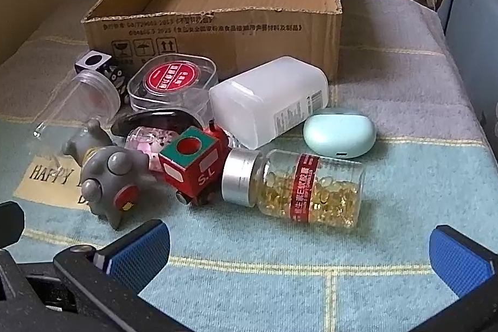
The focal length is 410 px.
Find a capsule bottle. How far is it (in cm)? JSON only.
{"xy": [304, 189], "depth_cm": 25.6}
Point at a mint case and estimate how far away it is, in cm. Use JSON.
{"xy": [339, 132], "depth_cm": 32.4}
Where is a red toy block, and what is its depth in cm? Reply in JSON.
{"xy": [193, 165], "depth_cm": 26.0}
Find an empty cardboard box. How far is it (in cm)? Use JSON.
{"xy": [228, 16], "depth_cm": 35.0}
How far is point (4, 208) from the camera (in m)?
0.14
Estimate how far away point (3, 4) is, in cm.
47.6
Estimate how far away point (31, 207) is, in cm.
27.6
